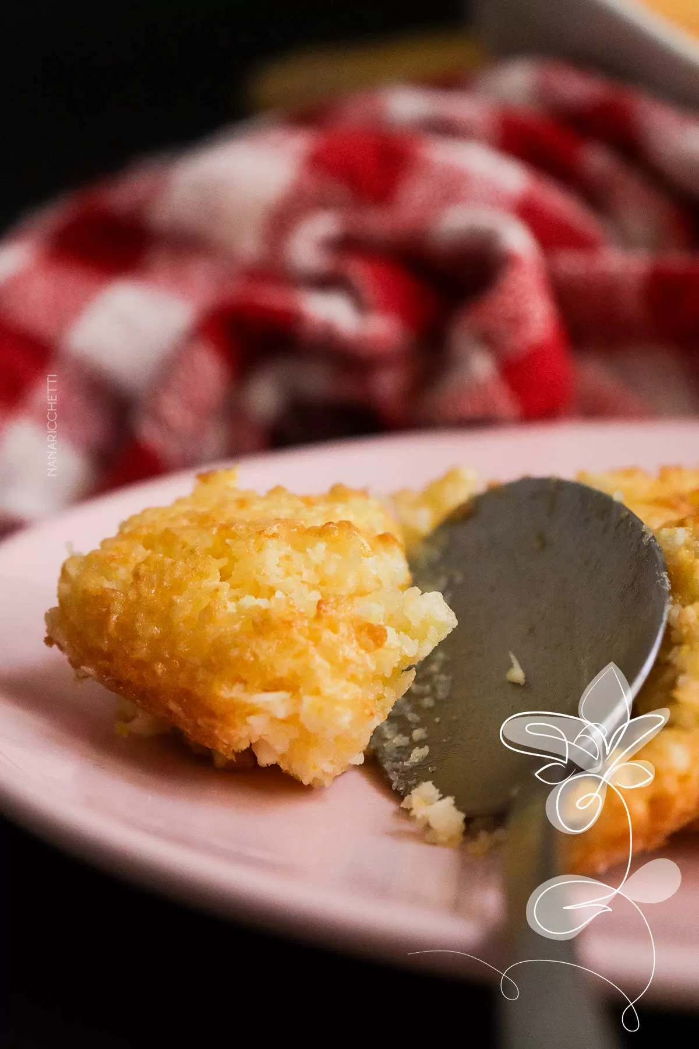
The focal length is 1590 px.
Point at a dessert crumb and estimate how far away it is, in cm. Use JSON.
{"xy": [435, 814], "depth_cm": 19.2}
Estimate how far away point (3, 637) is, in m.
0.229
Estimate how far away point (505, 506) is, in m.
0.233
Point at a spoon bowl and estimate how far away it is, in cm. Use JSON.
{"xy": [529, 613], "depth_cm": 21.3}
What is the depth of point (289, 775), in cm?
20.2
